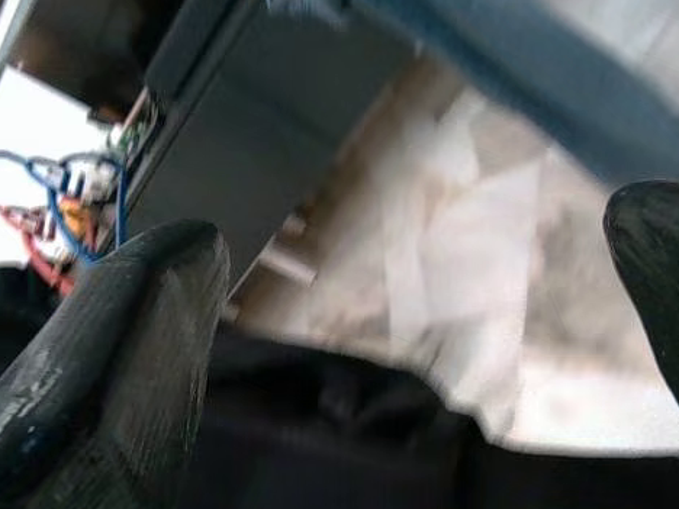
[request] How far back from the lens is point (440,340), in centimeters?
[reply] ~102.6 cm
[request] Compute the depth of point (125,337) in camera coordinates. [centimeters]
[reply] ~6.5 cm
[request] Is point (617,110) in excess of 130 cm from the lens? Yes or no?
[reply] no
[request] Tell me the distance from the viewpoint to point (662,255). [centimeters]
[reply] ~8.2 cm
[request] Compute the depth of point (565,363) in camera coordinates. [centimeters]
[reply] ~80.9 cm
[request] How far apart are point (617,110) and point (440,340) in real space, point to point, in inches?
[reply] ~23.2 in
